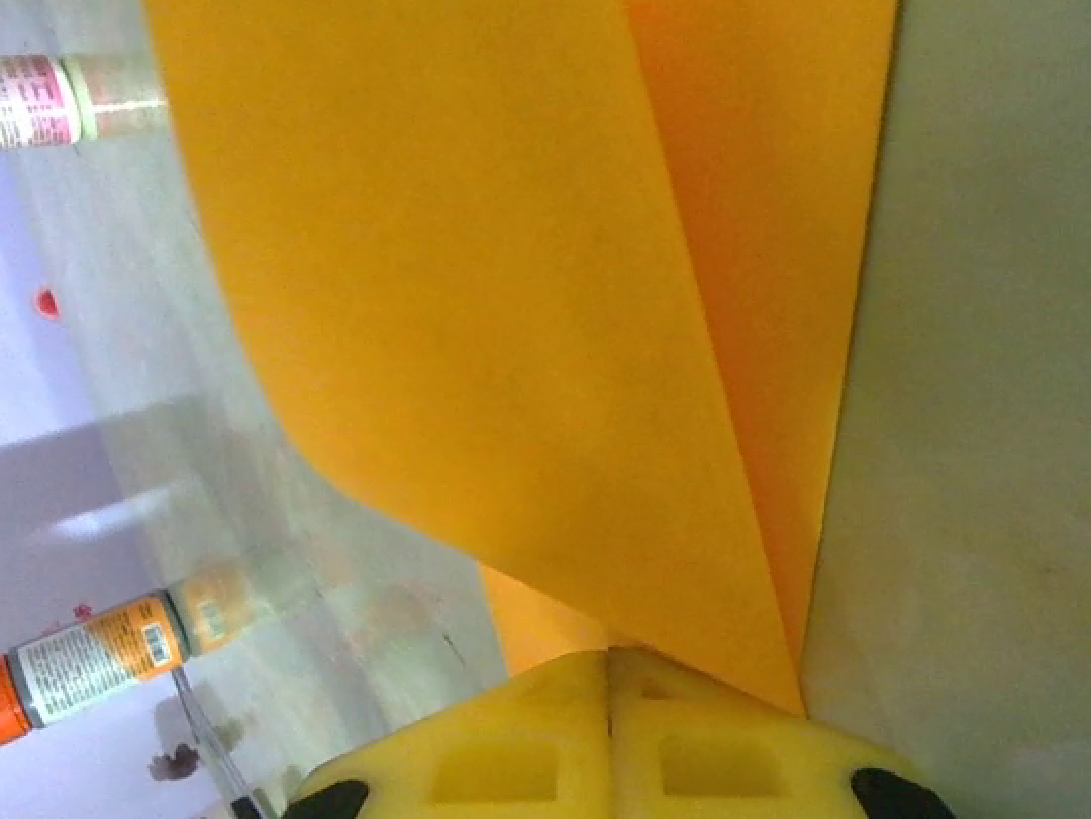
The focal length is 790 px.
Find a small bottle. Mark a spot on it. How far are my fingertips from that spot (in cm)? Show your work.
Where the fingertips would meet: pixel (610, 689), depth ≈ 9.3 cm
Small bottle: pixel (27, 688), depth ≈ 45.7 cm
Ahead = object depth − fingertip depth = 45.7 − 9.3 = 36.4 cm
Right of the fingertips ≈ -33.5 cm
Down from the fingertips ≈ 14.4 cm
Total distance = √(ahead² + right² + down²) = √(36.4² + (-33.5)² + 14.4²) = 51.5 cm
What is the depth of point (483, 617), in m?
0.124
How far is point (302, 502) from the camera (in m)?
0.189
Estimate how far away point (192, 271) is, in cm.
20.8
